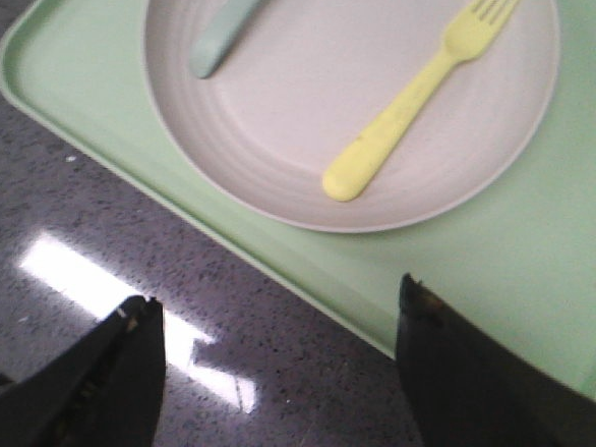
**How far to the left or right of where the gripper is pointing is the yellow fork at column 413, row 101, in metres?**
That's 0.079 metres right.

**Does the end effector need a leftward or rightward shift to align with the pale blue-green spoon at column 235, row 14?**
Hmm, left.

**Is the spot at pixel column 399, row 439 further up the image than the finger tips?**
No.

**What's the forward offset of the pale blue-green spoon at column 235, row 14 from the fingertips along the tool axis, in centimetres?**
About 20.9 centimetres.

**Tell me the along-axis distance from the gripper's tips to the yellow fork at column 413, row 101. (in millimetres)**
Around 188 millimetres forward.

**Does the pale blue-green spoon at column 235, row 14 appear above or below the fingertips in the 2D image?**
In the 2D image, the pale blue-green spoon at column 235, row 14 is above the fingertips.

